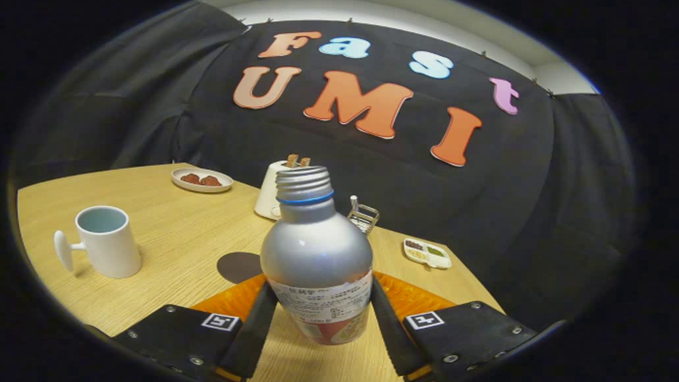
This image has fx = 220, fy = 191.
Q: The dark round coaster at (238, 266) nearer to the lens than the spot at pixel (197, 203)? Answer yes or no.
A: Yes
Q: The bottle at (318, 264) nearer to the lens than the spot at pixel (317, 354)? Answer yes or no.
A: Yes
Q: The desk at (178, 231) nearer to the lens than the divided dish at (427, 253)? Answer yes or no.
A: Yes
Q: depth from camera for the spot at pixel (216, 122)
(Unit: cm) Round it.
A: Depth: 89 centimeters.
Q: Give me the depth of the spot at pixel (443, 154). (Unit: cm) Round it.
A: The depth is 83 centimeters.
Q: If I'm looking through this camera, how far away is the spot at pixel (488, 180) (cm)? Round it.
A: 81 centimeters, roughly.
Q: Guess how far the spot at pixel (346, 180) is from the lens. (Unit: cm) Round it.
A: Roughly 89 centimeters from the viewpoint.
Q: For the log: distance between the spot at pixel (346, 180) and the divided dish at (427, 253) (cm)? Round it.
A: Just about 46 centimeters.
